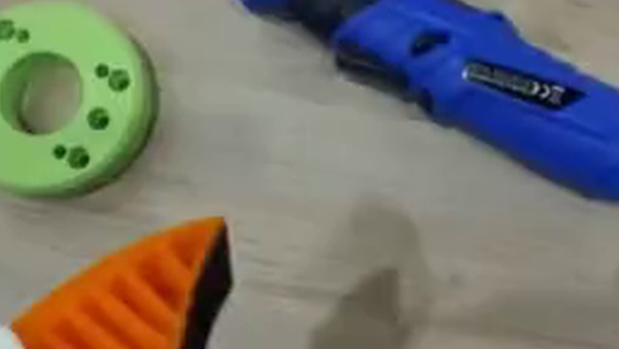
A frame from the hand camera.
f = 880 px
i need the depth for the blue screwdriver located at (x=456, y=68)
0.352 meters.
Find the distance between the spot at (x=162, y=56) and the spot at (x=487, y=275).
0.179 meters.
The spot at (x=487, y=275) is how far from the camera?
0.399 meters.
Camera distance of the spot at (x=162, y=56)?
0.412 meters.
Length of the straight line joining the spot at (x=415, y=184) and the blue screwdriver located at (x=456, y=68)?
0.069 meters.
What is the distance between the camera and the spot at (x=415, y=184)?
0.401 meters.
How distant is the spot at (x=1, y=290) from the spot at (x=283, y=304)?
0.129 meters.
